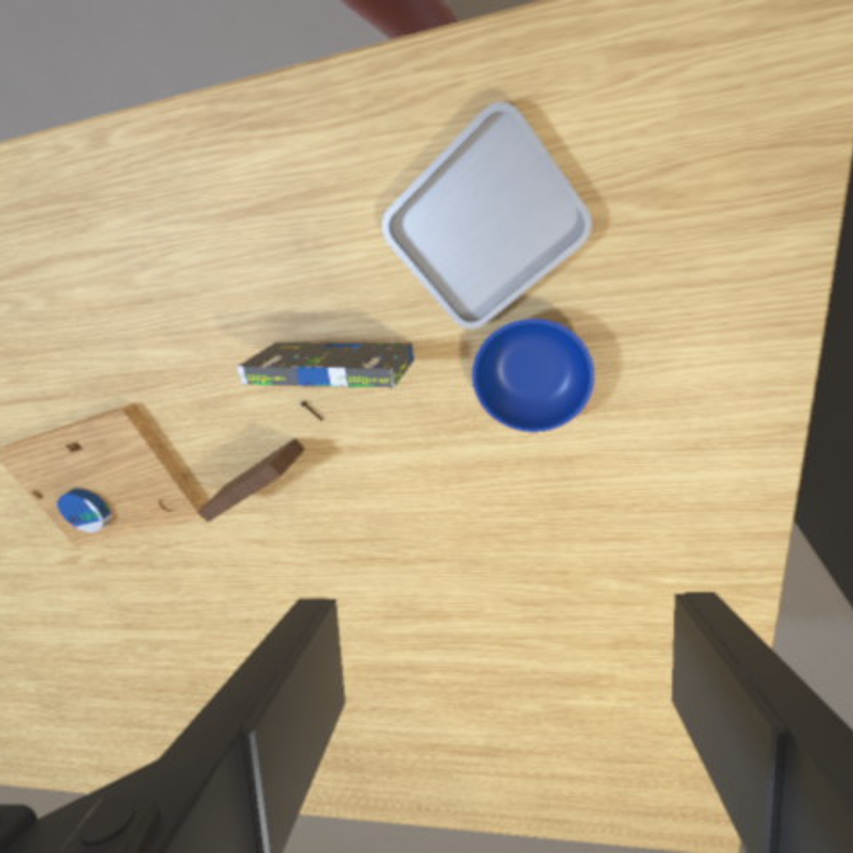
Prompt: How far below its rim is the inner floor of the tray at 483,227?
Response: 0.9 centimeters

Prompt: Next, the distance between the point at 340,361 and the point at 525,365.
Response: 12.7 centimeters

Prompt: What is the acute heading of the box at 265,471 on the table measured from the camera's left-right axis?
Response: 38 degrees

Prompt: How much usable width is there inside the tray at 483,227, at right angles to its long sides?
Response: 8.5 centimeters

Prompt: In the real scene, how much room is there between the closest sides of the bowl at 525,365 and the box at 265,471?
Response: 16.5 centimeters

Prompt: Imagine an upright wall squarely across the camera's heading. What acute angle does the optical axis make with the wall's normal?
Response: 58 degrees

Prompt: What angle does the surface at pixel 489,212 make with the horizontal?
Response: 0 degrees

